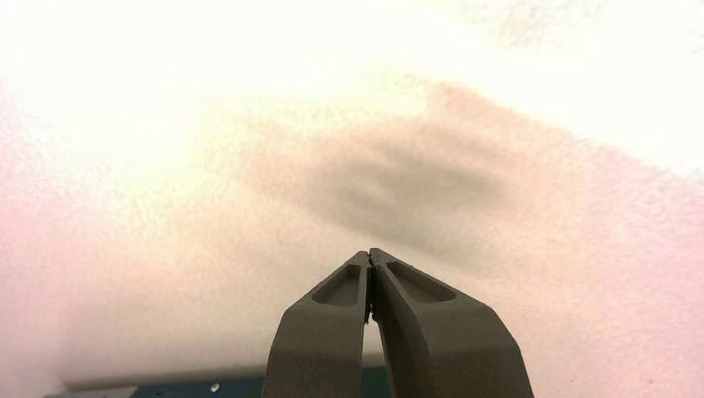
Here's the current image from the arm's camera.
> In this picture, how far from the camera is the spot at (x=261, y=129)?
I'd say 19 centimetres.
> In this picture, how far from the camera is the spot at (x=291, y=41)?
I'd say 18 centimetres.
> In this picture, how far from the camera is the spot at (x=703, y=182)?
I'd say 16 centimetres.
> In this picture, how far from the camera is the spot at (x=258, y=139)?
I'd say 20 centimetres.
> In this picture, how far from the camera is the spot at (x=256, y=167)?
I'd say 20 centimetres.
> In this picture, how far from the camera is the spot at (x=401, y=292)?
I'd say 9 centimetres.
